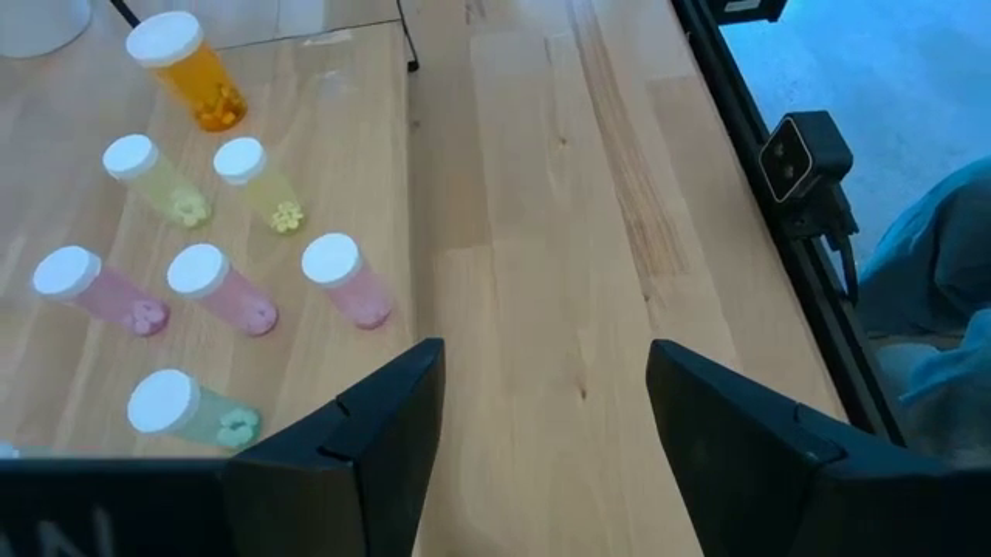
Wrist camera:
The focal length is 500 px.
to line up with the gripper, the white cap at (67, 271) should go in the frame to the right.
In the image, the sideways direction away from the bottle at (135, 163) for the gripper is right.
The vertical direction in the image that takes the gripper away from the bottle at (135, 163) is down.
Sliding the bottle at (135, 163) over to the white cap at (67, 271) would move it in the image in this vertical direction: down.
